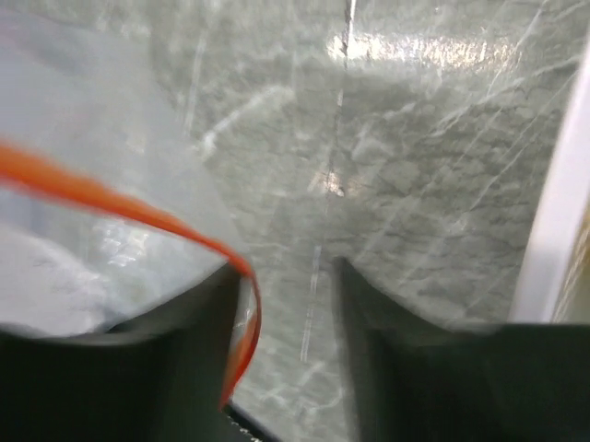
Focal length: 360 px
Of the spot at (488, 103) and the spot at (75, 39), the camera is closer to the spot at (488, 103).
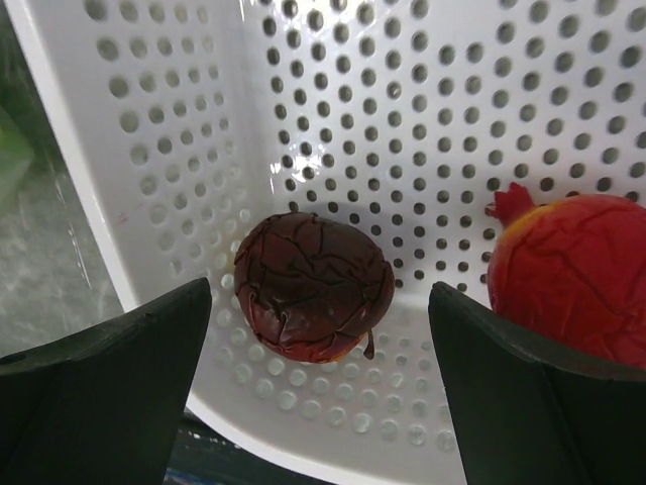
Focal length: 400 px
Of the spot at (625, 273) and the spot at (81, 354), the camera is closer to the spot at (81, 354).
